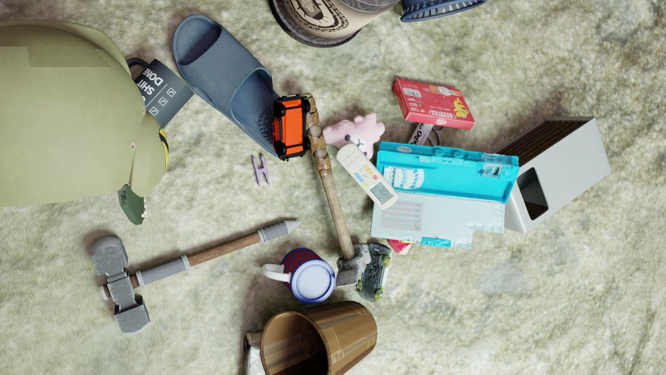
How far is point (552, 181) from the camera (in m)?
0.855
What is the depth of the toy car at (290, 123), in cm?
71.5
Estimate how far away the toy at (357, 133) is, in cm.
80.3
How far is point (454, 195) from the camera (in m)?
0.772
